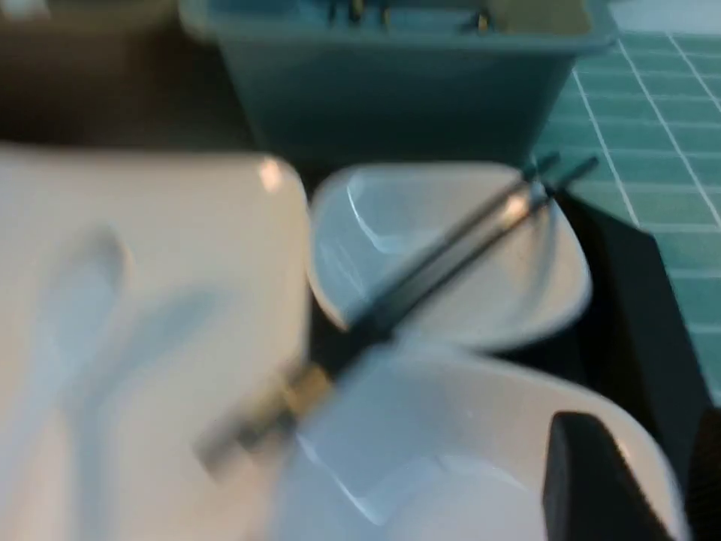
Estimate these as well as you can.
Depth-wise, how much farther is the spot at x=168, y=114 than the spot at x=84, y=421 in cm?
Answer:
Seen from the camera, the spot at x=168, y=114 lies further off than the spot at x=84, y=421 by about 7.6 centimeters.
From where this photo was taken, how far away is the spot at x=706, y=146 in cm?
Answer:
From where the picture was taken, the spot at x=706, y=146 is about 46.7 centimeters away.
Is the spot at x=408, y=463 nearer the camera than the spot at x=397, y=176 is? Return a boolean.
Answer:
True
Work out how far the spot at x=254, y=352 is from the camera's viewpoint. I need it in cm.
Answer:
The distance between the lens and the spot at x=254, y=352 is 34.2 centimeters.
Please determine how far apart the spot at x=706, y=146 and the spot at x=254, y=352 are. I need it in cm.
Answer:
From the spot at x=706, y=146 to the spot at x=254, y=352 it is 34.4 centimeters.
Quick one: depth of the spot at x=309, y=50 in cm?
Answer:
From where the picture was taken, the spot at x=309, y=50 is about 33.6 centimeters away.
